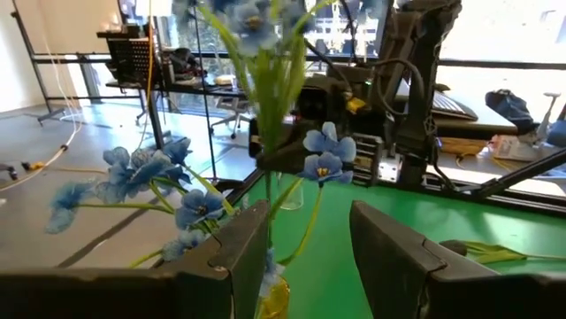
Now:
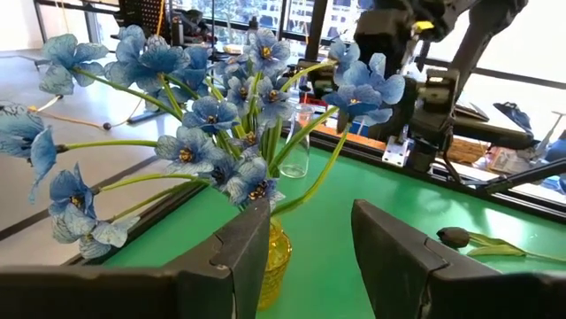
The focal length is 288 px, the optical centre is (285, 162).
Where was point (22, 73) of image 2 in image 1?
[28, 131]
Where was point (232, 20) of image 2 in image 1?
[219, 50]
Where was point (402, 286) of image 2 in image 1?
on the gripper
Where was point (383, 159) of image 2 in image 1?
[377, 177]
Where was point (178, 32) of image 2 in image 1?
[168, 72]
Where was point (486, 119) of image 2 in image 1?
[474, 118]
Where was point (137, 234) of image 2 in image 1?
hidden
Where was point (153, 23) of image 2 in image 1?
[144, 67]
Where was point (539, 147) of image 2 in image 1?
[540, 130]
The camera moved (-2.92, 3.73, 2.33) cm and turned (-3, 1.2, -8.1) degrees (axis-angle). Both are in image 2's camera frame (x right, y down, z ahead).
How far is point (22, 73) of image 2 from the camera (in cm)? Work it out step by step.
Match in image 1: (28, 131)
Lens distortion: small
Corrected for the turn = (28, 131) rotated by (3, -1.2, 8.1) degrees = (22, 77)
Shift in y = 77 − 73 = 4 px, too small to triangulate
Estimated depth ≈ 336.3 cm
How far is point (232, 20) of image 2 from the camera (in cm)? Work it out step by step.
Match in image 1: (219, 50)
Lens distortion: small
Corrected for the turn = (219, 50) rotated by (3, -1.2, 8.1) degrees = (229, 23)
Shift in x = 229 − 232 = -3 px, too small to triangulate
Estimated depth ≈ 368.5 cm
